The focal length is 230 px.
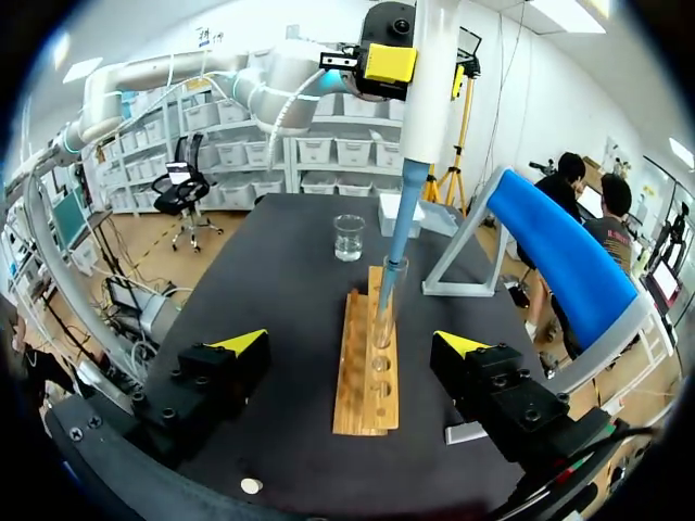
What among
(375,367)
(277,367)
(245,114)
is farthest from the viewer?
(245,114)

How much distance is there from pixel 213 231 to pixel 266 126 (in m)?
1.992

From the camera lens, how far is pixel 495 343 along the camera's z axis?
330 mm

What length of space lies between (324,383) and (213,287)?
0.299 m

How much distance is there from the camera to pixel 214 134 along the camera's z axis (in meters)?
1.931

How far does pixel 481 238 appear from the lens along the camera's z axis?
2.092 metres

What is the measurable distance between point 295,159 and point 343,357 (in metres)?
1.835

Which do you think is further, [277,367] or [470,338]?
[470,338]

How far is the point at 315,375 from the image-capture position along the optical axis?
0.294 metres

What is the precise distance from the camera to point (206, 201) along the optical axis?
81.03 inches

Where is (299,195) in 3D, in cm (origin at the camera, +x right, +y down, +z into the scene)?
(-18.4, -20.0, 76.8)

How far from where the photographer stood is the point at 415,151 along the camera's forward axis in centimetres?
11.7

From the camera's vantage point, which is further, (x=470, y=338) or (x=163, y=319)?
(x=163, y=319)

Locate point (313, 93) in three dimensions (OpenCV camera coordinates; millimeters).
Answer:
(-62, -256, 300)

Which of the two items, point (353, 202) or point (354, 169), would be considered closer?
point (353, 202)

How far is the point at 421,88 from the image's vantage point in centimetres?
9.5

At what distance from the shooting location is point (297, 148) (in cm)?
175.0

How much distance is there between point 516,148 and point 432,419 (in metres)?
2.904

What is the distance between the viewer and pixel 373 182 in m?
2.135

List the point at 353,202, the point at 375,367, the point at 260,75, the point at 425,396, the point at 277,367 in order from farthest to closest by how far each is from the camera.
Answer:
the point at 353,202 > the point at 260,75 > the point at 277,367 > the point at 425,396 > the point at 375,367

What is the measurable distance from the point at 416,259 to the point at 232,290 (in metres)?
0.404

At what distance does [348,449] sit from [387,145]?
6.095 feet

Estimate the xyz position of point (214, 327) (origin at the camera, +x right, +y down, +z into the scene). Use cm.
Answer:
(-24.2, 13.0, 33.7)
